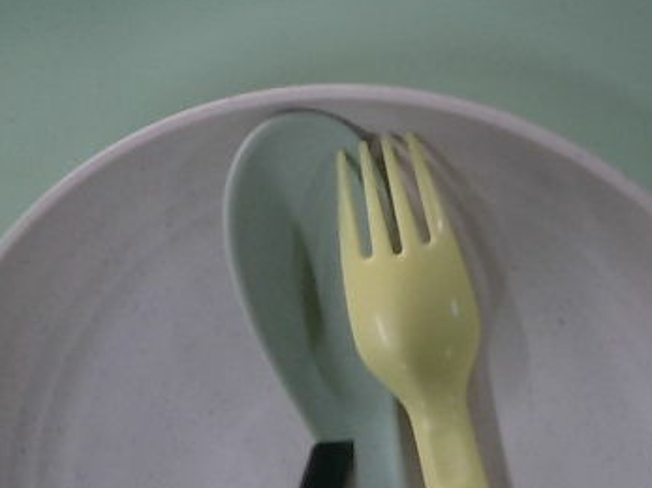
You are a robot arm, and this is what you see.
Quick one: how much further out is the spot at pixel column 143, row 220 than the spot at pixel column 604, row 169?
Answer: Approximately 0.040 m
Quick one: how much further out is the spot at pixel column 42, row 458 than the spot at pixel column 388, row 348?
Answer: Approximately 0.038 m
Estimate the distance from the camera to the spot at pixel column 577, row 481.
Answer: Approximately 0.193 m
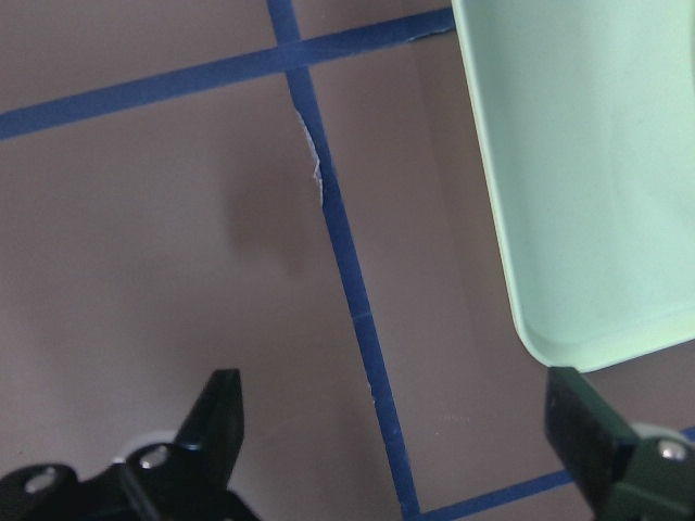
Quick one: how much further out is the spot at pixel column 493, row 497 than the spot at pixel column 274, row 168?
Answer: Approximately 0.053 m
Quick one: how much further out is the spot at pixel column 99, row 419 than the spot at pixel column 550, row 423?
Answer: Approximately 0.091 m
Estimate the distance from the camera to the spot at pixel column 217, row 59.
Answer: Approximately 0.206 m
